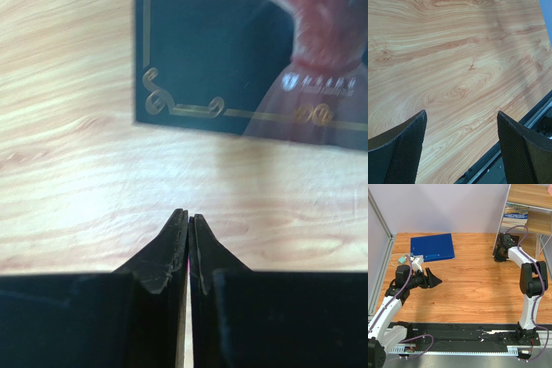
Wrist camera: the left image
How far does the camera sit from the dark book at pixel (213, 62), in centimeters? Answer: 15.7 centimeters.
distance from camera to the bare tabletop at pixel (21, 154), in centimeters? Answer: 20.9 centimeters.
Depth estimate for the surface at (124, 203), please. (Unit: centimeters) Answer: 20.3 centimeters.
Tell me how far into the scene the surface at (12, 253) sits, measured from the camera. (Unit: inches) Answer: 9.5 inches.
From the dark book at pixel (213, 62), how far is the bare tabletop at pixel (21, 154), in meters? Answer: 0.134 meters.
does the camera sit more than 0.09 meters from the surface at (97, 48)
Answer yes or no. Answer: Yes.
